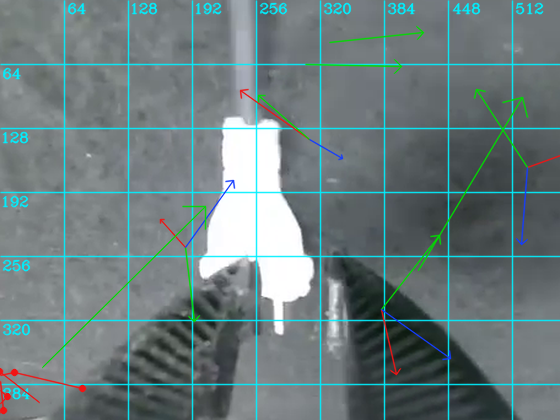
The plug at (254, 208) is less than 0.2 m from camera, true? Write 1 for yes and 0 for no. 1
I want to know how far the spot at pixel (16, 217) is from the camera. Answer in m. 0.145 m
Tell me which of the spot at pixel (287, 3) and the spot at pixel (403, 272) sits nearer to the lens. The spot at pixel (287, 3)
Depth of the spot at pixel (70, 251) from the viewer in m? 0.150 m
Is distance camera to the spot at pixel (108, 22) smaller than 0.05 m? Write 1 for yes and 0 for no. 0
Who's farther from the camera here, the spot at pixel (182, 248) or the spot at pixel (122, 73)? The spot at pixel (182, 248)
